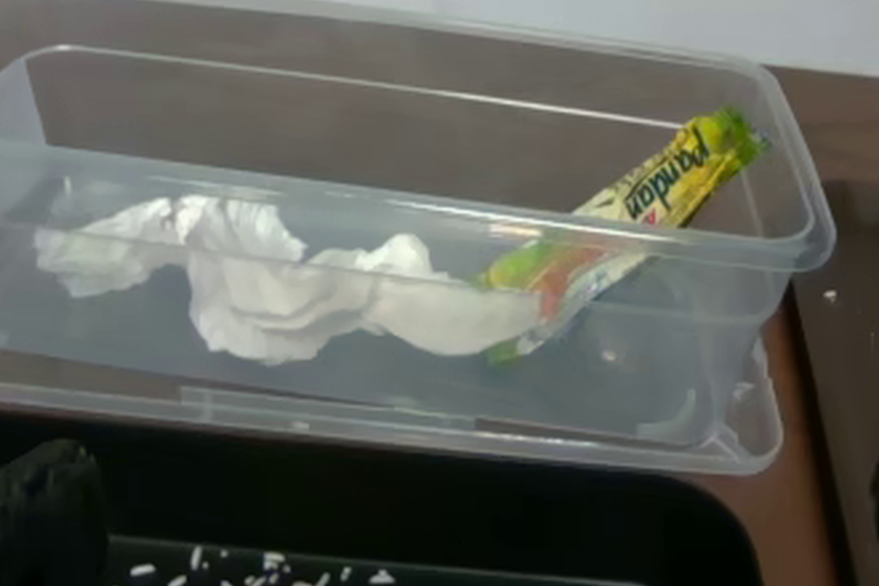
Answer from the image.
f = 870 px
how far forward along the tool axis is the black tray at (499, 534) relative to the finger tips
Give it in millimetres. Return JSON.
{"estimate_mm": 116}
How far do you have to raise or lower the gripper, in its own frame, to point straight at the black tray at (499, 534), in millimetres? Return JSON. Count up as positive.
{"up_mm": -140}
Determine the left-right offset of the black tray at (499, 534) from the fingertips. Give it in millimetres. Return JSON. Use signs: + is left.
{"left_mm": -5}
